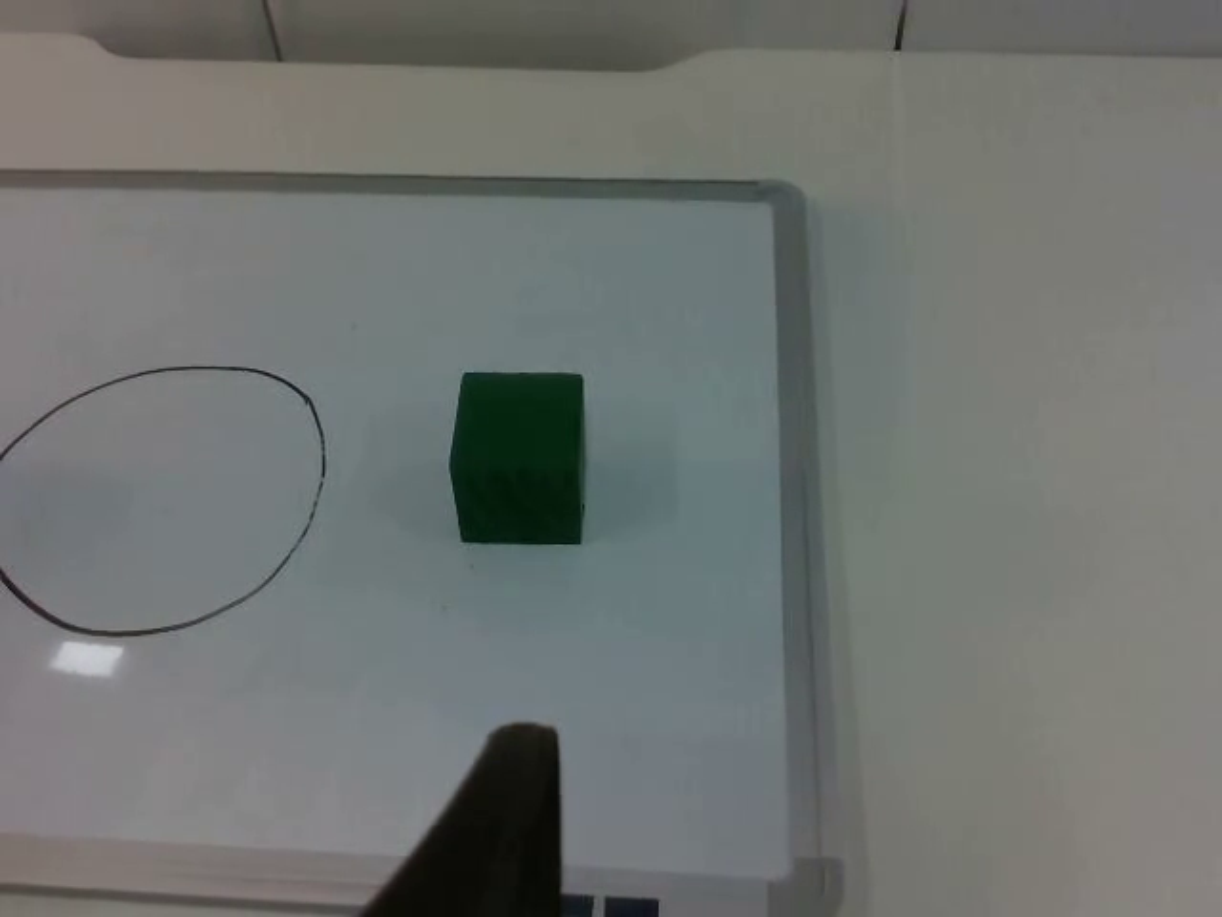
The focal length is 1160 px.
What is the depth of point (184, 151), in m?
0.669
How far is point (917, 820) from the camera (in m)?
0.395
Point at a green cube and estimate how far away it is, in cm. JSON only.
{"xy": [518, 457], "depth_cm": 43.5}
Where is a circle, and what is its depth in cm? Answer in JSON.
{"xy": [159, 497], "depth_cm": 49.7}
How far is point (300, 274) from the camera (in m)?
0.589
